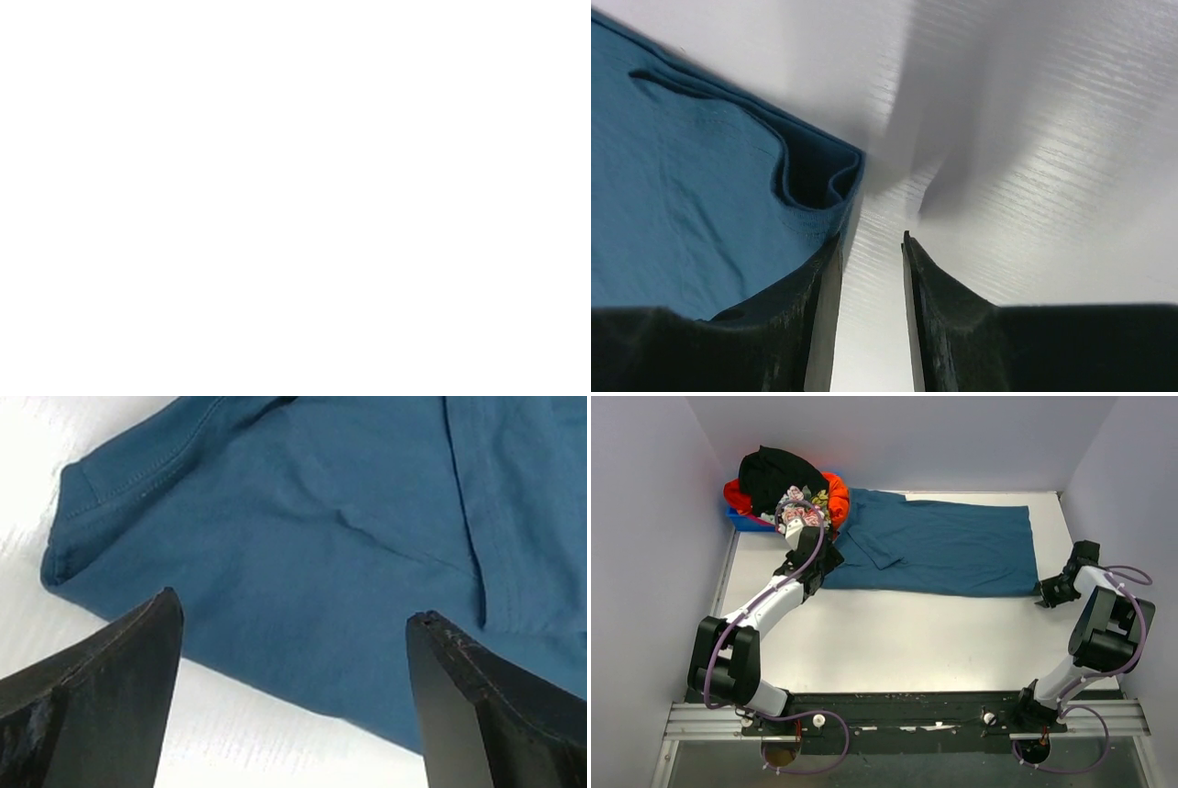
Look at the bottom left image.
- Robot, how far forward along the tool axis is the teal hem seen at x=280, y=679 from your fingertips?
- approx. 1.6 inches
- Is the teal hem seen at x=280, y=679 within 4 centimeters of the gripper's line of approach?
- no
